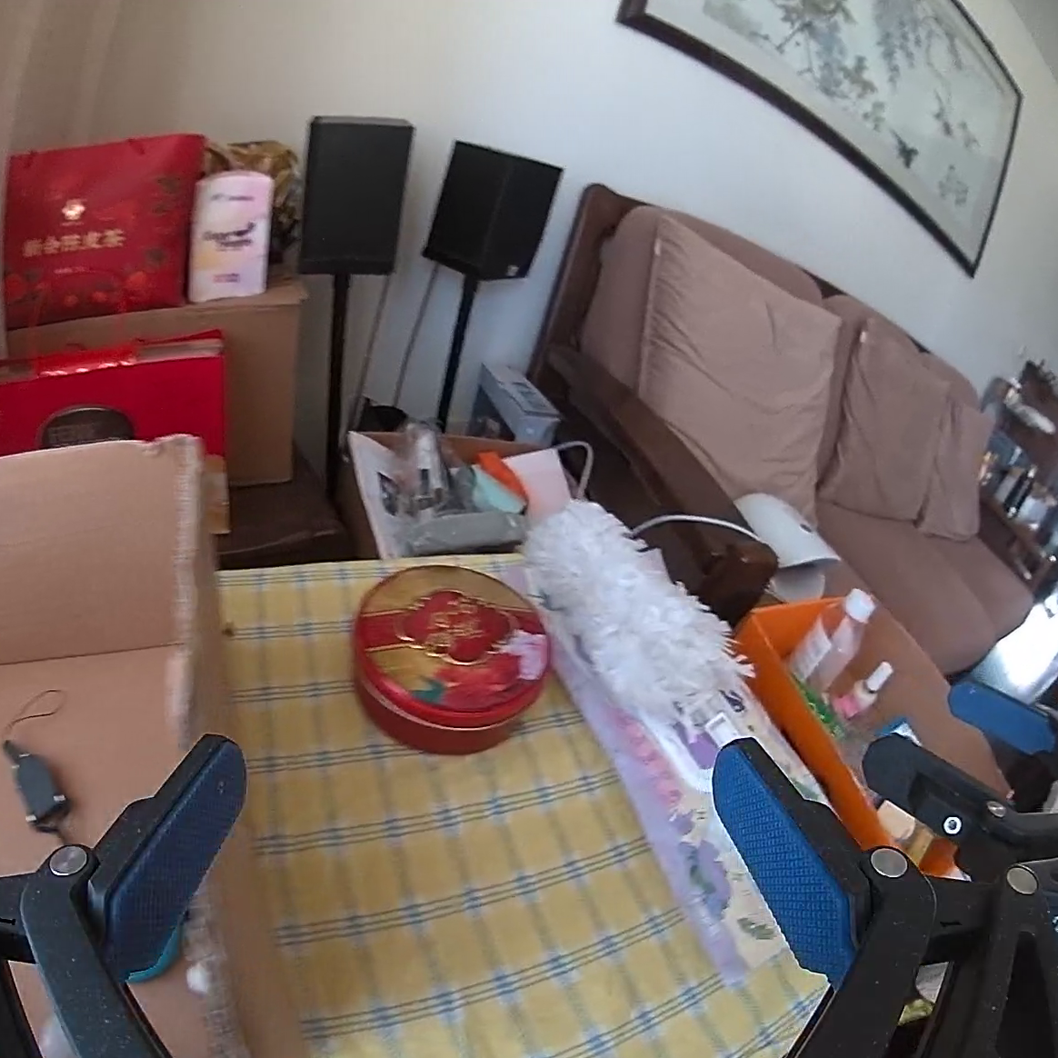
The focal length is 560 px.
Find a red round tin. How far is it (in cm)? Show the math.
Position in the image: (451, 668)
Edges: (352, 660), (550, 660)
Size in pixels = 550 - 352 = 198 px
True size ≈ 10.8 cm
Distance = focal length * true size / size in pixels = 560 * 10.8 / 198 = 30.5 cm
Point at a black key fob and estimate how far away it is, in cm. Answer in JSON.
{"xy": [37, 786], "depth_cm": 20.5}
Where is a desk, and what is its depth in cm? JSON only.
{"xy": [446, 868], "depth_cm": 25.3}
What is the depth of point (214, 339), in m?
0.520
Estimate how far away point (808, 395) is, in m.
0.992
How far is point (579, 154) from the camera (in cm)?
84.0
